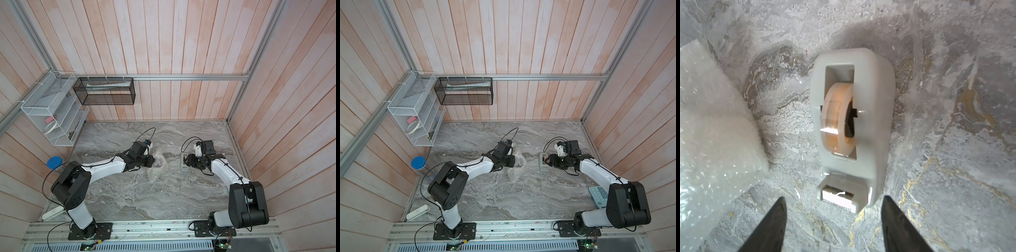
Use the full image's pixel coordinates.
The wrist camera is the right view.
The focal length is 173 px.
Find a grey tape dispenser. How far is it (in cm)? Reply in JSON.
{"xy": [876, 116], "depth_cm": 11.8}
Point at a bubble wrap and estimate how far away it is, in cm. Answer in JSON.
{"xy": [705, 130], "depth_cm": 16.9}
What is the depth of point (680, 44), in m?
0.338
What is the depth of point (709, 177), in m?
0.162
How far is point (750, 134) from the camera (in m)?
0.212
